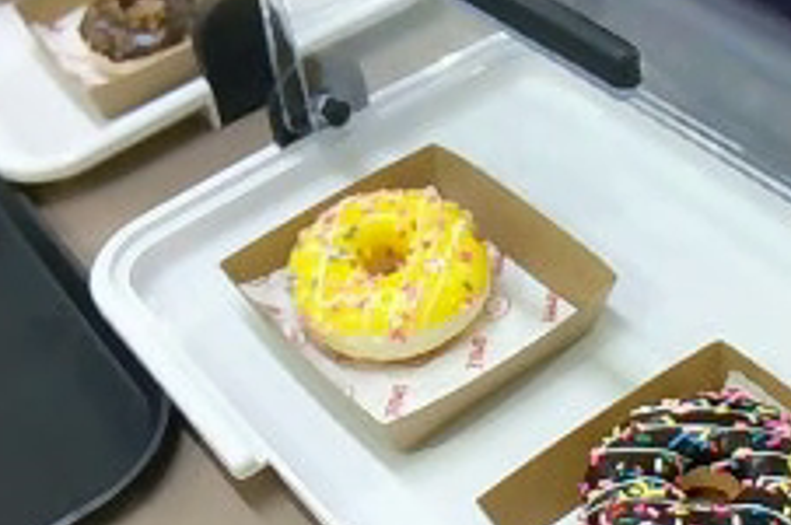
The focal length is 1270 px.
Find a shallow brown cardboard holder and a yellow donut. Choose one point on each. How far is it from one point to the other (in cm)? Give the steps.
Shallow brown cardboard holder: at (530, 239), depth ≈ 59.5 cm
Yellow donut: at (397, 267), depth ≈ 57.4 cm
Difference in the image plane ≈ 6.2 cm
Depth difference = 59.5 - 57.4 = 2.1 cm
Total distance = sqrt(difference in the image plane^2 + depth difference^2) = sqrt(6.2^2 + 2.1^2) = 6.5 cm
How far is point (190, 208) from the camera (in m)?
0.62
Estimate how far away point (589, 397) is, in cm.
54.7
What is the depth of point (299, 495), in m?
0.50
